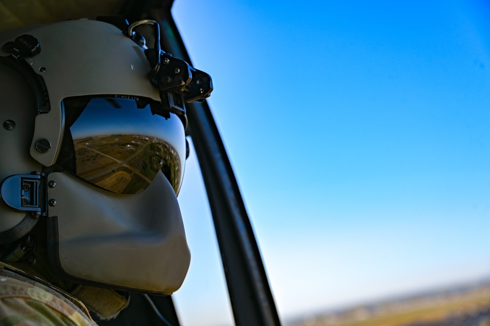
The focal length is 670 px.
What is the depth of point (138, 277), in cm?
72.9
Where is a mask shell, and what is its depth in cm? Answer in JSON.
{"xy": [117, 236], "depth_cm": 71.9}
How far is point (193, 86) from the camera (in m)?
0.834
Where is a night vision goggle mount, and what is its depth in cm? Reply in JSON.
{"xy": [172, 75], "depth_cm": 79.4}
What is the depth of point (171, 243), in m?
0.749
